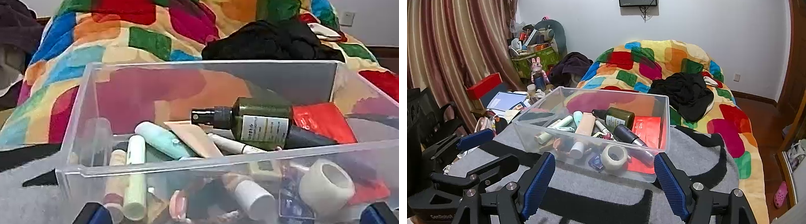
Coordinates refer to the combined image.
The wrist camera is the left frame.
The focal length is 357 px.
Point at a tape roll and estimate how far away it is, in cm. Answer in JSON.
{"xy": [327, 184], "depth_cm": 22.4}
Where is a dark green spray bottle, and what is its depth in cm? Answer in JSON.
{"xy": [257, 118], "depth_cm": 31.9}
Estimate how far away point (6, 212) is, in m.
0.21
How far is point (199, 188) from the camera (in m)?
0.20
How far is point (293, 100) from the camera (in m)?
0.37
